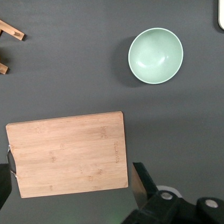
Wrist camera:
Question: teleop here, will the green bowl at <156, 56> fit between the pads at 0.06 m open?
Answer: No.

Question: Can you tell how far the green bowl at <156, 56> is from the camera?
Answer: 0.544 m.

Question: Give me the depth of the cutting board at <67, 153>.
Answer: 0.599 m.

Question: How distant is the green bowl at <156, 56> from the cutting board at <67, 153>?
Answer: 0.367 m.

